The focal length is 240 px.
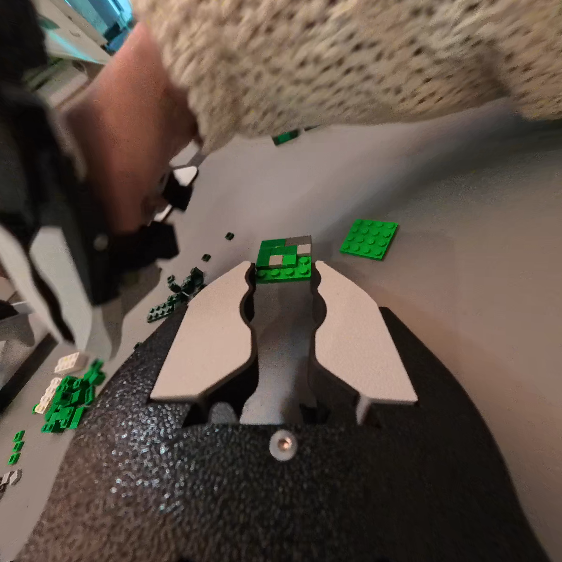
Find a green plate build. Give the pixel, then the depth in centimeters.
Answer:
(284, 258), 13.7 centimeters

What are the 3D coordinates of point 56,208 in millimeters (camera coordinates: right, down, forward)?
(-94, -30, 98)

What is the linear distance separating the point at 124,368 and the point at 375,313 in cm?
8.6

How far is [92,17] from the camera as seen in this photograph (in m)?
4.239

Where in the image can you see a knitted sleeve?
[334, 61]

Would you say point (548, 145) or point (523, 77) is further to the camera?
point (548, 145)

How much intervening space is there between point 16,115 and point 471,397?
220mm

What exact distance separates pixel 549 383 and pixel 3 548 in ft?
1.201

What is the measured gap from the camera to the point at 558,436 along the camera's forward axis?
0.093 m

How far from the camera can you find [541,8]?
104 millimetres

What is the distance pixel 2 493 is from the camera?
0.206 metres

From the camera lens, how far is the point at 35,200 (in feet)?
0.330

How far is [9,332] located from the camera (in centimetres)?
30.3

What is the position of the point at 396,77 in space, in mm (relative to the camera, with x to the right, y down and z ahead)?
(64, -113, 131)

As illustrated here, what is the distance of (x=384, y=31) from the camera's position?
0.113 metres

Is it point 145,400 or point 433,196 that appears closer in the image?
point 145,400

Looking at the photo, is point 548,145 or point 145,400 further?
point 548,145

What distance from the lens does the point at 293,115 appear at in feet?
0.478

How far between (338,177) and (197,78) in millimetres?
153

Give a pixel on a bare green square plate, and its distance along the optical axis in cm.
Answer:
(369,239), 17.2 cm
